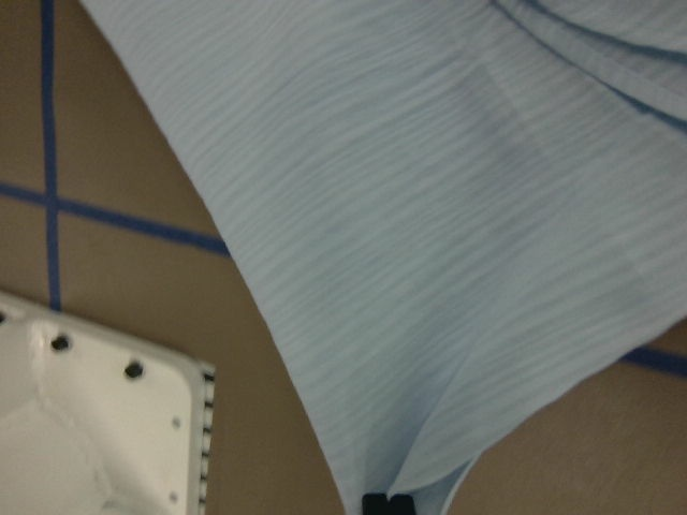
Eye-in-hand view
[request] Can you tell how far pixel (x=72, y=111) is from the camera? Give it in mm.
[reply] 286
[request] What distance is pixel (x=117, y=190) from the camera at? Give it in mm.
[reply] 289
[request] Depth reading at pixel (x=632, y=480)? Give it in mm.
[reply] 222
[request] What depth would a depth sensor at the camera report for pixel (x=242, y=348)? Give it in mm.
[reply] 285
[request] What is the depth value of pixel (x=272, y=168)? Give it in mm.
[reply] 221
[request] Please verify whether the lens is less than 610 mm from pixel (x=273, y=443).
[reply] Yes
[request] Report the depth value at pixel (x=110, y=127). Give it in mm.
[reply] 279
